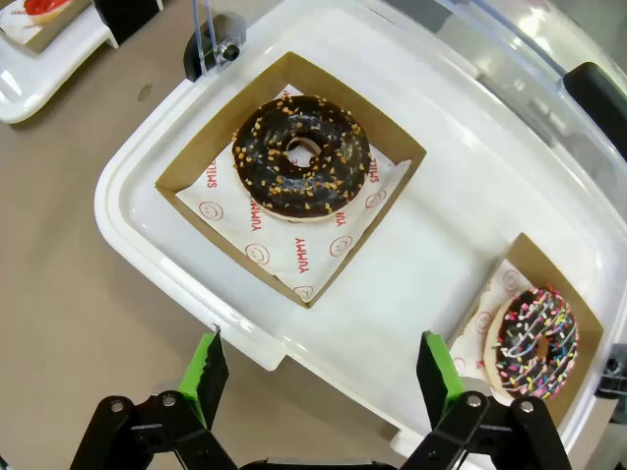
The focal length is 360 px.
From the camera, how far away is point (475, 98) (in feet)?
0.96

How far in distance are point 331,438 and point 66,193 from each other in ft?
0.93

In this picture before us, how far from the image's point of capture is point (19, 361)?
0.687 feet

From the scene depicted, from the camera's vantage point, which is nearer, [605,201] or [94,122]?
[94,122]

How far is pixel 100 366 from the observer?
22.1cm

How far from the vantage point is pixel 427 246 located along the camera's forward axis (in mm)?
262

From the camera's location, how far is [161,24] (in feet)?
0.91

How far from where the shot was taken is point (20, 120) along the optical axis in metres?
0.22

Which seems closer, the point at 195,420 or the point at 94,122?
the point at 195,420

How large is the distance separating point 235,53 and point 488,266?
0.835ft

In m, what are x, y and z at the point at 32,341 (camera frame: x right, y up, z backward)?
(-0.227, -0.085, -0.215)

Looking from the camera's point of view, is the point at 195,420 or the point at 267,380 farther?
the point at 267,380

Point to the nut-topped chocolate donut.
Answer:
(301, 159)

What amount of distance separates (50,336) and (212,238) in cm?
16.1

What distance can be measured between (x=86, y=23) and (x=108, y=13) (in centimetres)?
5.9

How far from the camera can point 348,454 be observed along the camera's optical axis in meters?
0.23

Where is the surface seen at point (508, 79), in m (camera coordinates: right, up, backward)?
(0.179, 0.145, -0.273)

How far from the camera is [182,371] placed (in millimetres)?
230
